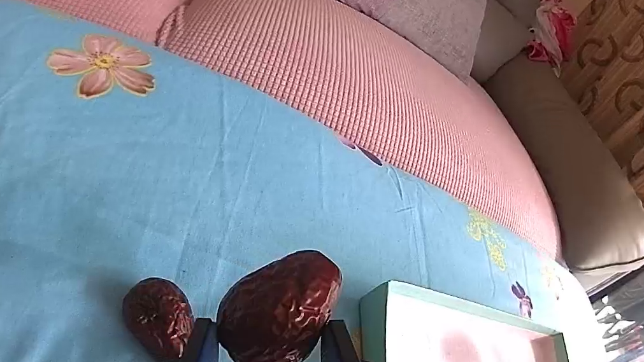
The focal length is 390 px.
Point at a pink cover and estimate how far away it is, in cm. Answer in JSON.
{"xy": [295, 44], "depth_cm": 42.5}
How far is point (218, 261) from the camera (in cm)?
23.3
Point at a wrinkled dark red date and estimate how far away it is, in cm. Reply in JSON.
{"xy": [270, 319], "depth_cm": 11.3}
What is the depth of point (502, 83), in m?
0.82
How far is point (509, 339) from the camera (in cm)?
32.7
